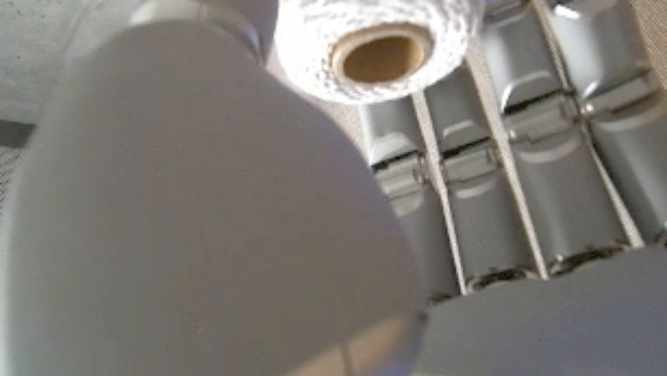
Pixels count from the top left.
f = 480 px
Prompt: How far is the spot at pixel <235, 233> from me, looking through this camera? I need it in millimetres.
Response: 55

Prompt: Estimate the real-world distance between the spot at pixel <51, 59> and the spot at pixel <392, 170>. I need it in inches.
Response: 49.5

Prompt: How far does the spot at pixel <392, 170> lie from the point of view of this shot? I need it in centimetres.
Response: 13.7

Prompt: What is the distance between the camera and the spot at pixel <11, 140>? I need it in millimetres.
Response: 1236

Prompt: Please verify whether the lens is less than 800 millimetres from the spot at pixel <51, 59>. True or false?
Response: False

